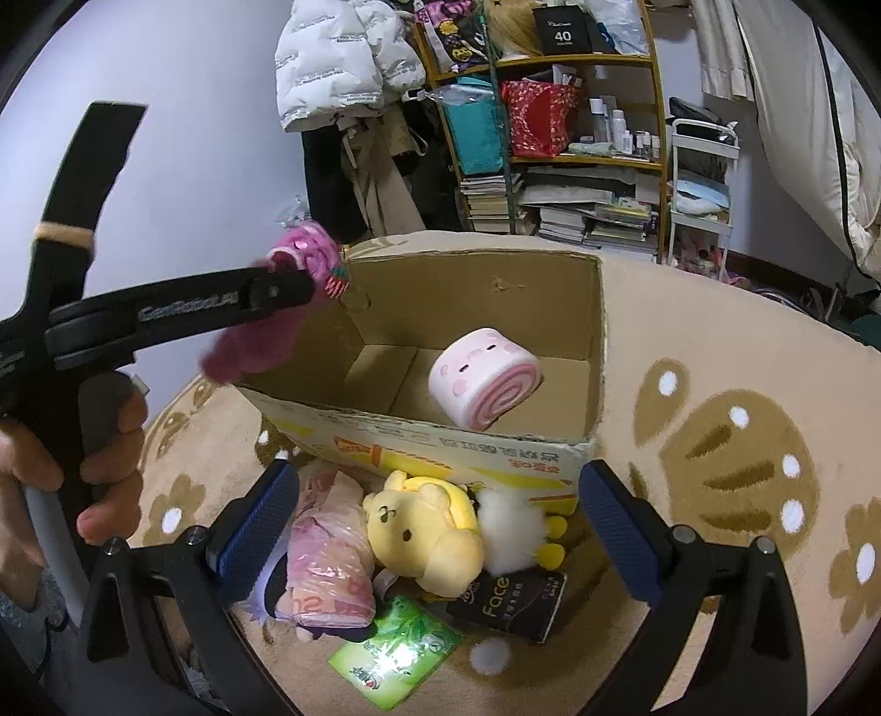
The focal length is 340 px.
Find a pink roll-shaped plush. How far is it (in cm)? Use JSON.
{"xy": [484, 386], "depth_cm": 23.2}
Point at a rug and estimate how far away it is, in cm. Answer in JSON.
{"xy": [716, 386], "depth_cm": 22.7}
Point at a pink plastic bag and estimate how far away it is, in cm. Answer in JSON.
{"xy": [330, 568], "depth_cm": 15.9}
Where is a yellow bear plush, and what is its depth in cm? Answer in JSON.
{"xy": [423, 540], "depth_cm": 15.9}
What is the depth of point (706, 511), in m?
0.17
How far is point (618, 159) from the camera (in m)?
0.73
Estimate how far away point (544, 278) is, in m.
0.23
